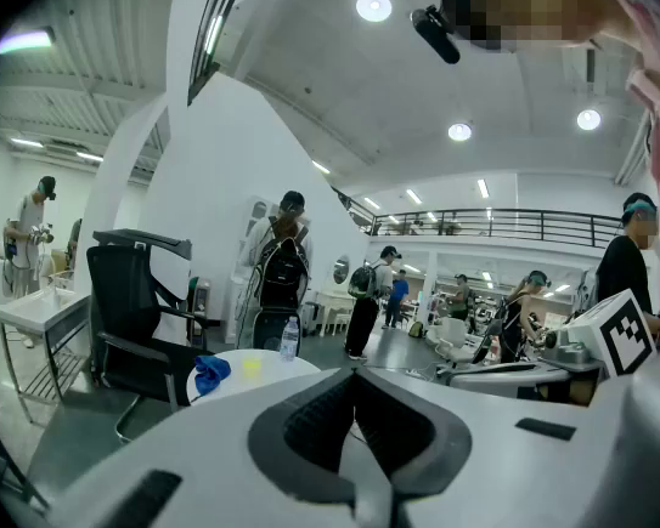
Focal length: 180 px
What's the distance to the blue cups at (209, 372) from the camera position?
0.47 m.
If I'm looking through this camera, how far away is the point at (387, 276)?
2.44 m.
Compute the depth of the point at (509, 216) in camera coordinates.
3.63 m.
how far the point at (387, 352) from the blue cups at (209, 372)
2.90 m.
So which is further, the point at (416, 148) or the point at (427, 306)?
The point at (416, 148).
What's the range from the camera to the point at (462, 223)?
4.63 m.
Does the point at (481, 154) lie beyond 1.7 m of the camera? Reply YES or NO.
YES.
